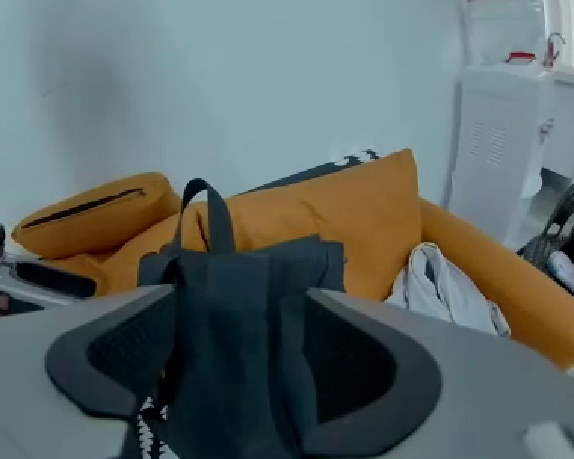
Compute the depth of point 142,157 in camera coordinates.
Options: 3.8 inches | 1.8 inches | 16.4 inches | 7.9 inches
16.4 inches

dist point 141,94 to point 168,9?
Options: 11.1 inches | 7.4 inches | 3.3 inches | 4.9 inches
7.4 inches

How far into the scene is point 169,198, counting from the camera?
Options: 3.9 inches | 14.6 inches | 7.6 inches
14.6 inches

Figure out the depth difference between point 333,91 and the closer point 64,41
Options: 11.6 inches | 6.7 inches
11.6 inches

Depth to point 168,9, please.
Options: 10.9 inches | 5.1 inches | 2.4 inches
10.9 inches

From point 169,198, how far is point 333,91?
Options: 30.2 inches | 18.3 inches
18.3 inches

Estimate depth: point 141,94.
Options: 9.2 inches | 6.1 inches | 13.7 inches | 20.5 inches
13.7 inches

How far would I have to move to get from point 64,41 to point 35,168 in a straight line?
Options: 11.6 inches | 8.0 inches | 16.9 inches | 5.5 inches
11.6 inches

